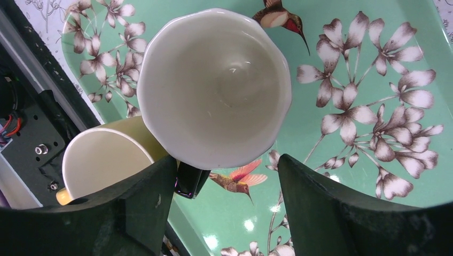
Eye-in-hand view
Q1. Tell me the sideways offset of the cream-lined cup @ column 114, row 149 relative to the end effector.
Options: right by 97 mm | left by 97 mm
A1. left by 97 mm

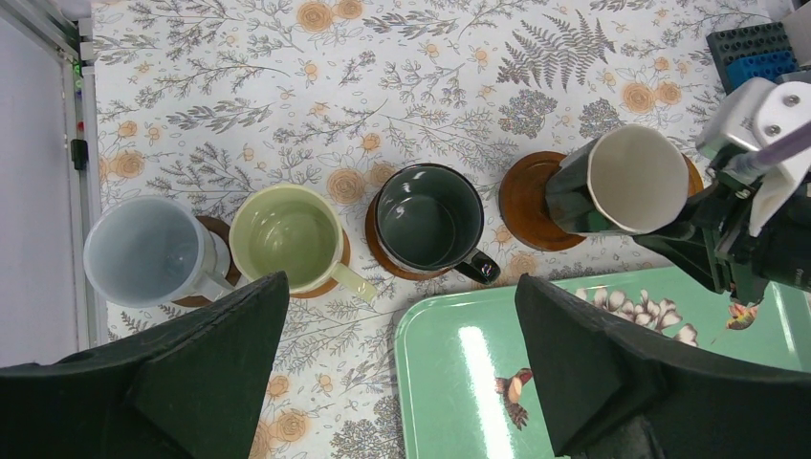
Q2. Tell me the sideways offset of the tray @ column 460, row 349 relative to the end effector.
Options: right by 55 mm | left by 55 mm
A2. right by 55 mm

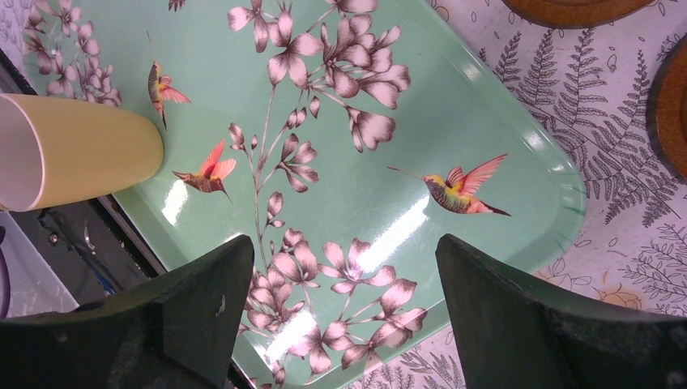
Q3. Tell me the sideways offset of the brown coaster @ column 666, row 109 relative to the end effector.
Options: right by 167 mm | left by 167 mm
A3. right by 167 mm

